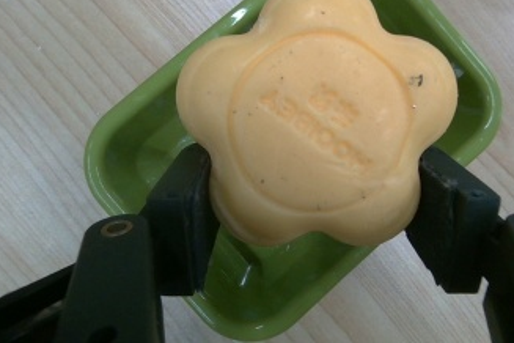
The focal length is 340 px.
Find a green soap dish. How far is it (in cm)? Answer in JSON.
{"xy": [263, 272], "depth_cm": 13.3}
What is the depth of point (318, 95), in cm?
6.7
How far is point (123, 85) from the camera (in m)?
0.140
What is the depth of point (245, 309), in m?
0.112
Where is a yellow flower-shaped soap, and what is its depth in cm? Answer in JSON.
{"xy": [318, 95], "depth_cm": 6.7}
